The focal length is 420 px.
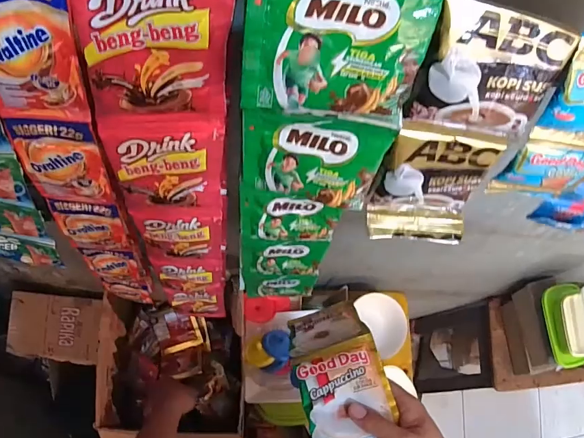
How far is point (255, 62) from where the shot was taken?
0.692 feet

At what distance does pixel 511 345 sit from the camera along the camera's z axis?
1.083 m

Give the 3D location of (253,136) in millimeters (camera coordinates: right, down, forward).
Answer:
(-25, -55, 273)

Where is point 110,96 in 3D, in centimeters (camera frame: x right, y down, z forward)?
(-10.8, -7.6, 22.9)

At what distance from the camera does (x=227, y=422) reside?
2.343 ft

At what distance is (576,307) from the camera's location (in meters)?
0.825

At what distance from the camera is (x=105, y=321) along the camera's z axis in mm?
627

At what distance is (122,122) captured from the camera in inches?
10.21

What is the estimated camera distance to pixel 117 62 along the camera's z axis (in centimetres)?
21.1

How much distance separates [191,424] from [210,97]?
618 millimetres

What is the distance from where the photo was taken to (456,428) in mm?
1411

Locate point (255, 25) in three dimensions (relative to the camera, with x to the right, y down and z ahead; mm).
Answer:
(-19, -98, 195)

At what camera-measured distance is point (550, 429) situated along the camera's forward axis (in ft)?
4.578
